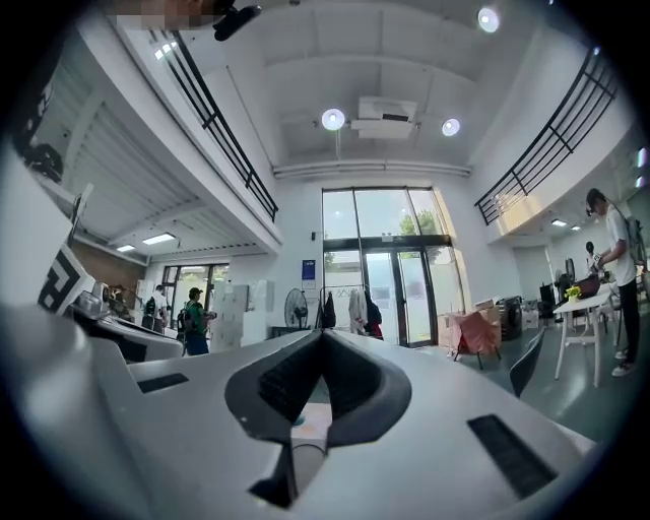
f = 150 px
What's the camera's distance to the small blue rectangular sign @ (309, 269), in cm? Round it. 364 cm
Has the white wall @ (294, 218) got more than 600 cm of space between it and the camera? no
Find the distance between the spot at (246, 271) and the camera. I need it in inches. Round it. 146 in
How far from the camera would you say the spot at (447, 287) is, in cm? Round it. 346 cm
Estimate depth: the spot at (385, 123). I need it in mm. 3085 mm
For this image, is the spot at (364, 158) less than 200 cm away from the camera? no
